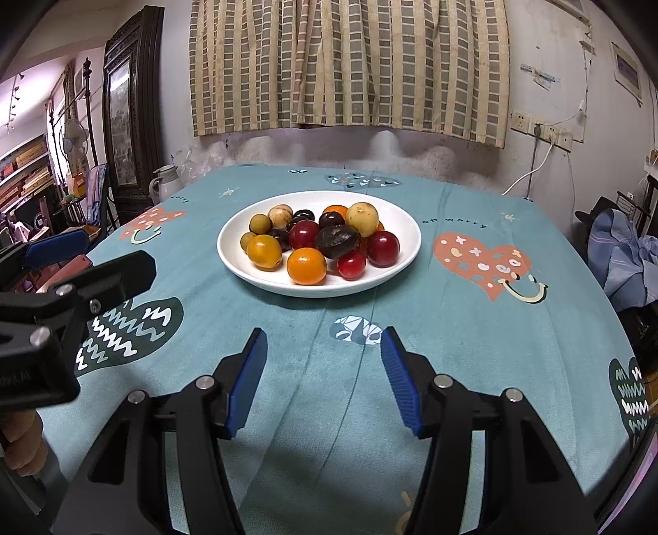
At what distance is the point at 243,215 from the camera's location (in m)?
0.36

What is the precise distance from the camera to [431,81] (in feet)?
2.27

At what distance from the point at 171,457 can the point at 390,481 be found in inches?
5.91

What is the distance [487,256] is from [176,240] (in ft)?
1.51

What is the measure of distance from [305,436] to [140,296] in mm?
248

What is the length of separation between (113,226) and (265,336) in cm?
238.0

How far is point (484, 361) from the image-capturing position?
0.17m

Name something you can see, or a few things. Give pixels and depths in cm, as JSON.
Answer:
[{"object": "table", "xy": [473, 329], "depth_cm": 20.4}, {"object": "white plate", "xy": [397, 214], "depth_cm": 34.9}]

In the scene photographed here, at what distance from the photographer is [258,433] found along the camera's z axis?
0.14 meters

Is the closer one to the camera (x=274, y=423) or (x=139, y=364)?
(x=274, y=423)

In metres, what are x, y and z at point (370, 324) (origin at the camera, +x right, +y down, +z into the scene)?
(0.040, 0.050, 0.223)

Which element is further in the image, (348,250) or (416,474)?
(348,250)

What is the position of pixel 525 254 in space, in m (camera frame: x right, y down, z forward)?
(0.302, -0.023, 0.295)

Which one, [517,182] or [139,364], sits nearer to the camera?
[139,364]

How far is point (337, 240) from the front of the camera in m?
0.25

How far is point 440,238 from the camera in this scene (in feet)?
1.10

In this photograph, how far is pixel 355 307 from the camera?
0.24 meters

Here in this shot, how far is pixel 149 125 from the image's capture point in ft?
3.43
